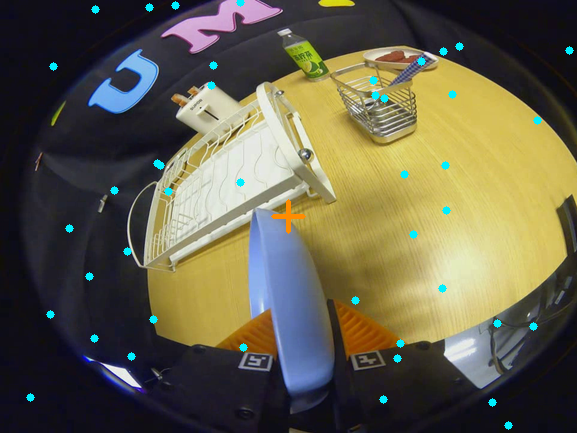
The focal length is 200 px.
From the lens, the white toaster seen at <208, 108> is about 14.1 in away.
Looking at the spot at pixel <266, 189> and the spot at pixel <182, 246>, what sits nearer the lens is the spot at pixel <266, 189>.
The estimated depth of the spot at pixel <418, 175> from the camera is 7.5 in.
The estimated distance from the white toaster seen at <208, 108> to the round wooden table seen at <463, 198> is 19.8 in.
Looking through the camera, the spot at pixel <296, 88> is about 16.2 in away.
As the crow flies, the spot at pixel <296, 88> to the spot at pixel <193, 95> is 10.4 in.
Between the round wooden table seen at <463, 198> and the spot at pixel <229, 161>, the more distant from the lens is the spot at pixel <229, 161>.
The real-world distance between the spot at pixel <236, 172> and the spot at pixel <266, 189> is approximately 7.2 in.
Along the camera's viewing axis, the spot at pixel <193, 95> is 14.1 in out.
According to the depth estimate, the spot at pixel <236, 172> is 13.9 in from the camera.
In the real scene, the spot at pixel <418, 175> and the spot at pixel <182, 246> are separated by 14.0 in, point to point.
